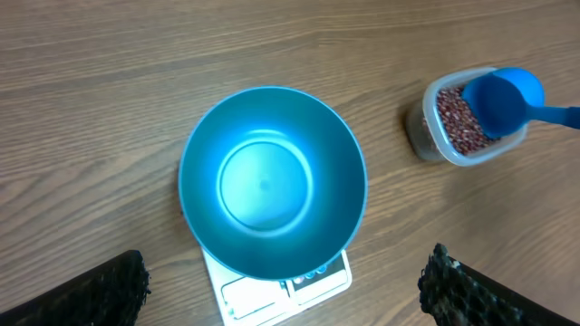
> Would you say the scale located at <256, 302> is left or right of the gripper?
left
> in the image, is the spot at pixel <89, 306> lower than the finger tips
yes
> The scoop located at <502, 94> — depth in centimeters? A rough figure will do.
37 cm
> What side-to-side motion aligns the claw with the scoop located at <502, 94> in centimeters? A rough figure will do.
right: 26 cm
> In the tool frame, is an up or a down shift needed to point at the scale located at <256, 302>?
down
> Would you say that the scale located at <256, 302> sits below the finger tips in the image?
yes
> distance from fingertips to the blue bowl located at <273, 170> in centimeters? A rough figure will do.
22 cm
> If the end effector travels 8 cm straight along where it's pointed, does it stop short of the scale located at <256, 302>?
yes
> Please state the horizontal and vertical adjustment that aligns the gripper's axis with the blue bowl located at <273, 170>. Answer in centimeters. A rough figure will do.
left: 2 cm and down: 7 cm
